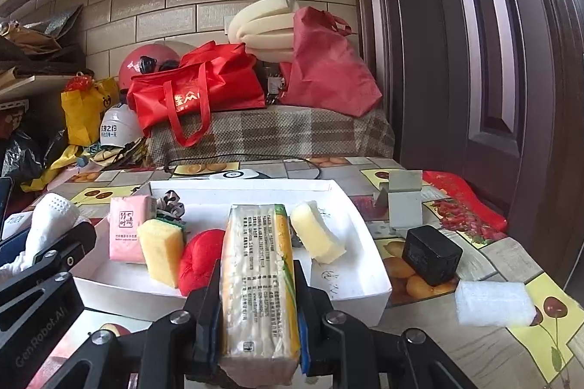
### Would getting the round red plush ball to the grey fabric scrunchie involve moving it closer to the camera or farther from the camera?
farther

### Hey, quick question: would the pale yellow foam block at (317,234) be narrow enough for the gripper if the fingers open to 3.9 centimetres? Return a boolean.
true

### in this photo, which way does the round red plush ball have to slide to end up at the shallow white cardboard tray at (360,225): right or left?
right

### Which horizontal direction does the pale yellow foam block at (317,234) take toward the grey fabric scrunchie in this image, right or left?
left

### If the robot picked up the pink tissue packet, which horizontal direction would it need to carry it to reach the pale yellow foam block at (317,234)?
right

